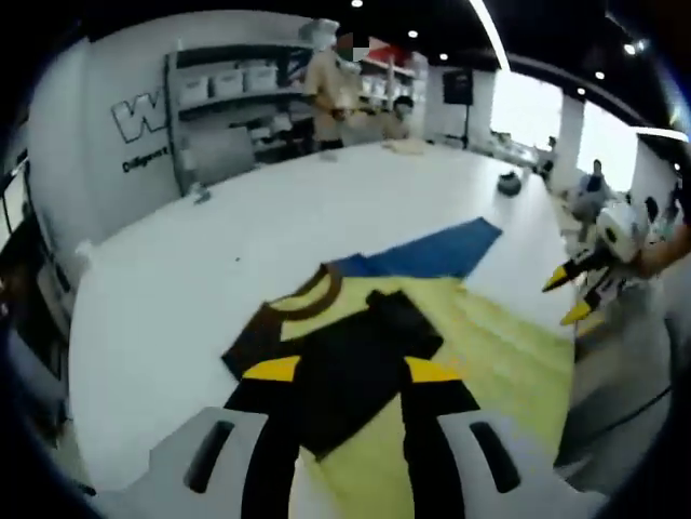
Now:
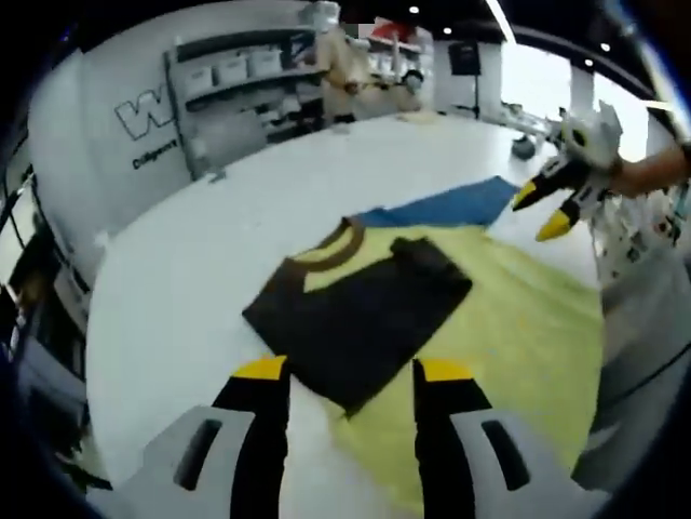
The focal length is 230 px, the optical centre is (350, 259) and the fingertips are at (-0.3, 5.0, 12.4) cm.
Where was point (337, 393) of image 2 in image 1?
[310, 440]
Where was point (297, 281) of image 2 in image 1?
[274, 329]
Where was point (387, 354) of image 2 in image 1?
[357, 405]
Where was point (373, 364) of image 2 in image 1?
[343, 415]
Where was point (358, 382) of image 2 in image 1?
[330, 432]
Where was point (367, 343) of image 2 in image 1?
[339, 395]
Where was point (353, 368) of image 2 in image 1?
[325, 418]
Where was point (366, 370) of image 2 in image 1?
[337, 420]
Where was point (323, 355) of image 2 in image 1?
[297, 404]
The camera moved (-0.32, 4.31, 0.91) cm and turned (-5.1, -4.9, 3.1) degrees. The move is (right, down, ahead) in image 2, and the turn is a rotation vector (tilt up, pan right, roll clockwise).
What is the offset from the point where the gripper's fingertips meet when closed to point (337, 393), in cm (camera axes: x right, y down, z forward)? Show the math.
Same point in image 1: (310, 440)
Lens distortion: too large to triangulate
Depth ≈ 17.8 cm
Right of the camera ≈ -1.2 cm
Down from the camera ≈ 11.9 cm
From the fingertips = (right, down, depth) − fingertips = (-1.2, 11.9, 17.8) − (-0.3, 5.0, 12.4) = (-0.9, 6.9, 5.4) cm
Between the fingers? no
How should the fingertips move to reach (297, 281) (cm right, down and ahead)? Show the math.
Same point in image 1: (274, 329)
Lens distortion: too large to triangulate
Depth ≈ 28.6 cm
Right of the camera ≈ -6.8 cm
Down from the camera ≈ 2.8 cm
From the fingertips = (right, down, depth) − fingertips = (-6.8, 2.8, 28.6) − (-0.3, 5.0, 12.4) = (-6.5, -2.2, 16.2) cm
Between the fingers? no
